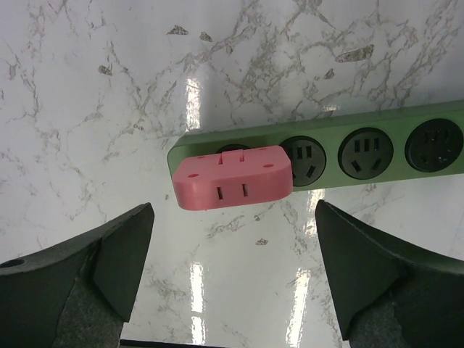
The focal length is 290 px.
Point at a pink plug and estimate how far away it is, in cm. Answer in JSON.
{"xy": [235, 177], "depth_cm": 14.2}
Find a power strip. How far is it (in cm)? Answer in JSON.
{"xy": [400, 133], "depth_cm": 18.8}
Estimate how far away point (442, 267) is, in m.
0.069
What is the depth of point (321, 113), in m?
0.214
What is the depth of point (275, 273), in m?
0.269
